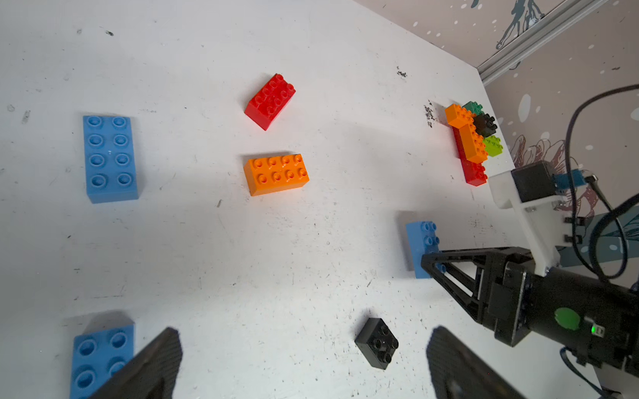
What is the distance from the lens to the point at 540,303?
231 mm

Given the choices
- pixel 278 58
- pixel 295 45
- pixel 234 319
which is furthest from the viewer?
pixel 295 45

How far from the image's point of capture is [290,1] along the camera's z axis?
402 millimetres

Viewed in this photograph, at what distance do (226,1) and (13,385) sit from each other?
402 mm

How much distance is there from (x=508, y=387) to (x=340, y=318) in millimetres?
216

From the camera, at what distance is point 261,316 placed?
0.764 ft

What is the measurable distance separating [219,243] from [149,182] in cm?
7.9

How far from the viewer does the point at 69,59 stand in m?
0.213

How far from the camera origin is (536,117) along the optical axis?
66.6 centimetres

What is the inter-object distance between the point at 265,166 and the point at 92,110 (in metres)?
0.157

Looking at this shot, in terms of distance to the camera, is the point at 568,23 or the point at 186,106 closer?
the point at 186,106

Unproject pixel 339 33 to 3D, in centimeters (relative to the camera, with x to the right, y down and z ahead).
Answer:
(3.4, -27.0, 44.4)

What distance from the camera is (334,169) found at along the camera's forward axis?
33.6 cm

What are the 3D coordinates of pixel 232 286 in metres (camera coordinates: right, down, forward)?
(-0.078, 0.073, 0.227)

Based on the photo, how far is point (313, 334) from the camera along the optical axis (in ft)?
0.831

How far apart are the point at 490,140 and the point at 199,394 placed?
1.881 feet

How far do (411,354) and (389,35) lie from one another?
0.536 m

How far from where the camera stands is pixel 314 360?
0.246 meters

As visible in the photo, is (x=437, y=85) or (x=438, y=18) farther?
(x=438, y=18)

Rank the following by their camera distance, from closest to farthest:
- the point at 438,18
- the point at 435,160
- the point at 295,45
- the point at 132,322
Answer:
the point at 132,322 → the point at 295,45 → the point at 435,160 → the point at 438,18

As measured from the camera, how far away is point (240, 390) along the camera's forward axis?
0.207 meters

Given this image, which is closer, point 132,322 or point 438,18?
point 132,322

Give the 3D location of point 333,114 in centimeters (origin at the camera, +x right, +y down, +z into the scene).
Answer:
(1.8, -11.5, 36.9)
